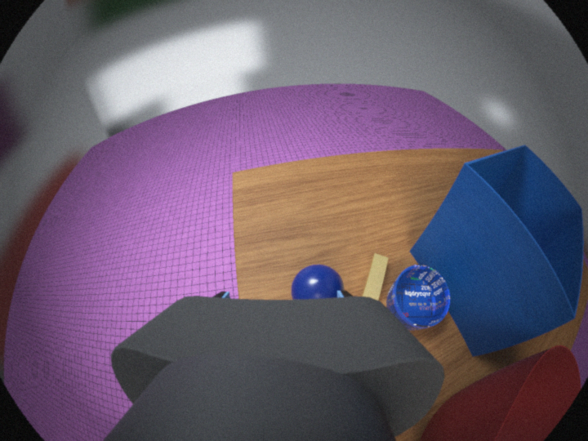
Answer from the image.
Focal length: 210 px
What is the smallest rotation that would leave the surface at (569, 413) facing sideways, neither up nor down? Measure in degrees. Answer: 2 deg.
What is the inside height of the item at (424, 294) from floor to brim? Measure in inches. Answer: 1 inch.
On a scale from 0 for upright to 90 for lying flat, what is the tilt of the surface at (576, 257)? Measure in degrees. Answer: 0 deg.
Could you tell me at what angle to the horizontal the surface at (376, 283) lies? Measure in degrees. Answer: 0 deg.
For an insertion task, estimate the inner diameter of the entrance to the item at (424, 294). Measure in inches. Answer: 3 inches.
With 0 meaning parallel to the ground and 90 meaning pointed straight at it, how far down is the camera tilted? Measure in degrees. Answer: 51 deg.
